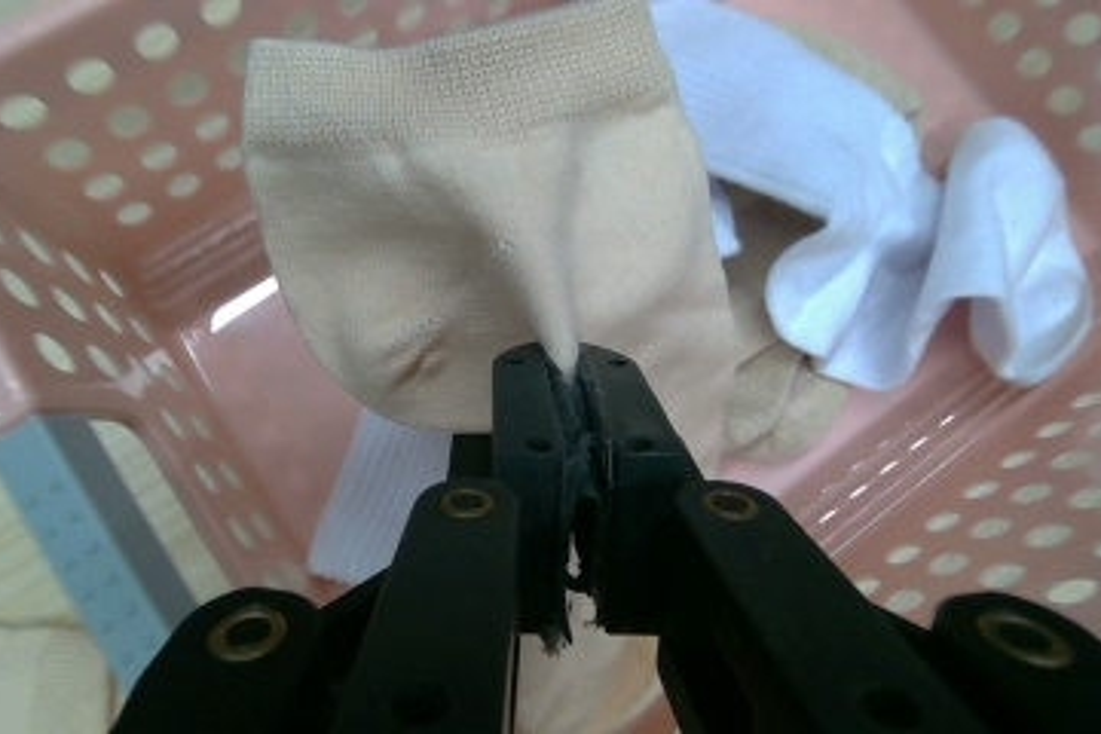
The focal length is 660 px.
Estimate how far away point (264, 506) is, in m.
0.18
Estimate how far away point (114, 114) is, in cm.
14.5
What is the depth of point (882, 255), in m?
0.19
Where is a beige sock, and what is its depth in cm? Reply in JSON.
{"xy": [481, 188], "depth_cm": 10.8}
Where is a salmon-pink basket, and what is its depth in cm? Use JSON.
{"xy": [53, 197], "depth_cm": 15.3}
